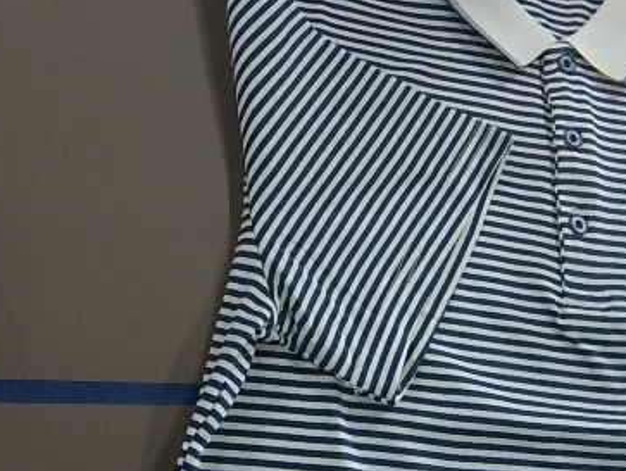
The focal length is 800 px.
what is distance of the point at x=290, y=164 to the camera
I need it in mm. Reply in plain English. Answer: The point at x=290, y=164 sits about 405 mm away.
Is the gap between the camera and the point at x=162, y=451 smaller than 220 mm? Answer: no
Give me the depth of the point at x=311, y=232. I need it in mm. Reply in plain English. Answer: Estimated at 394 mm.
Camera distance of the point at x=185, y=423? I need it in mm. Reply in plain English. Answer: 352 mm or so.
